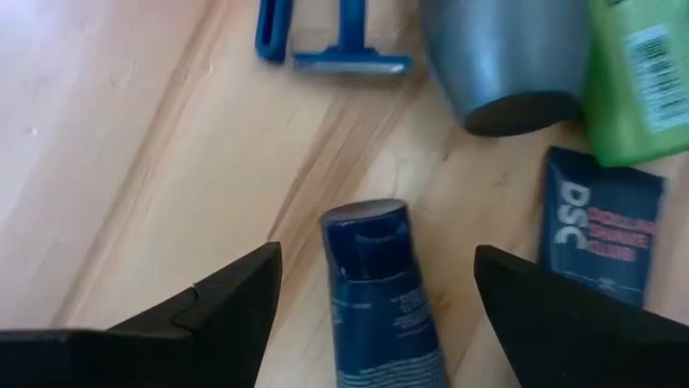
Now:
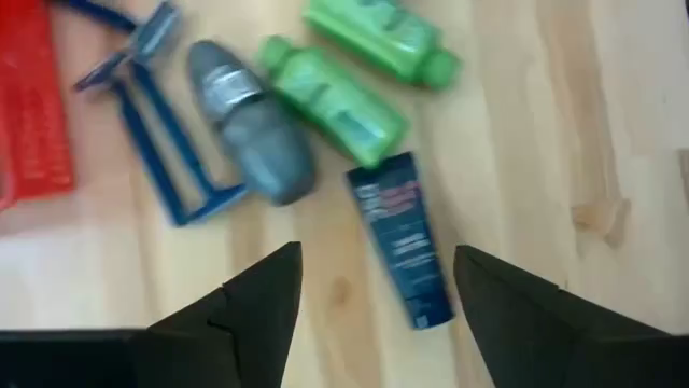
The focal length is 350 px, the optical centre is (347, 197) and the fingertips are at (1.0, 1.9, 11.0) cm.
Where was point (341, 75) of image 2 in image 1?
out of view
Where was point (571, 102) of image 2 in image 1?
out of view
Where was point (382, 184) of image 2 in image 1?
[599, 197]
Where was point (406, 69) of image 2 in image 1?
out of view
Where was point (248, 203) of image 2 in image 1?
[390, 89]
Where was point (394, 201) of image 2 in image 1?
[609, 234]
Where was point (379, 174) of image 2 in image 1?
[601, 178]
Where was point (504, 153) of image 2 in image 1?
out of view
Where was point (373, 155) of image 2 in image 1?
[640, 147]
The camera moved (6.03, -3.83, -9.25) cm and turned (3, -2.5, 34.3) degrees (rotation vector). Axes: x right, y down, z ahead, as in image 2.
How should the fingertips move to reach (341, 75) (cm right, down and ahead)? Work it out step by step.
Match in image 1: out of view, so can't triangulate
Estimated depth ≈ 19.9 cm
Right of the camera = (x - centre x) · depth / focal length = (341 - 347) · 19.9 / 350 = -0.3 cm
Down from the camera = (y - centre y) · depth / focal length = (75 - 197) · 19.9 / 350 = -6.9 cm
Offset = (right, down, depth) - fingertips = (-0.3, -6.9, 19.9) - (1.0, 1.9, 11.0) = (-1.3, -8.8, 8.9) cm
Would the fingertips close on that exact spot? no
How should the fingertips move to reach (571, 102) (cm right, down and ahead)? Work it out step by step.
Match in image 1: out of view, so can't triangulate
Estimated depth ≈ 22.1 cm
Right of the camera ≈ 14.3 cm
Down from the camera ≈ -6.1 cm
Offset = (right, down, depth) - fingertips = (14.3, -6.1, 22.1) - (1.0, 1.9, 11.0) = (13.3, -8.0, 11.1) cm
Would the fingertips close on that exact spot? no
